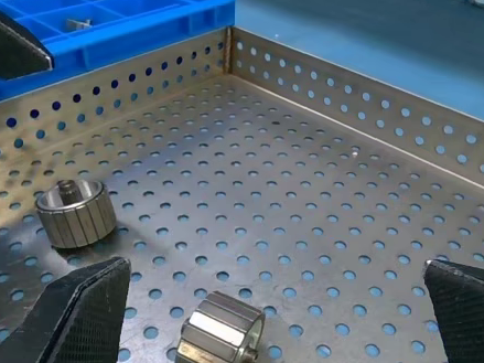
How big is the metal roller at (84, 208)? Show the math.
Physical size ≈ 3.5 cm
Edge pixels: (43, 225), (110, 198)
Apparent size = √((110 - 43)² + (225 - 198)²) = 72 px
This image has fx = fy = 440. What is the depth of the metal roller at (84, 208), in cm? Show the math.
Distance from the camera = focal length × physical size / apparent size = 440 × 3.5 / 72 = 21.4 cm
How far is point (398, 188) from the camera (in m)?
0.276
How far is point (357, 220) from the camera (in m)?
0.252
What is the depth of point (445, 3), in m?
0.526
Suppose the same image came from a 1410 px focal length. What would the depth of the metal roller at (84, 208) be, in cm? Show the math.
Distance from the camera = focal length × physical size / apparent size = 1410 × 3.5 / 72 = 68.5 cm
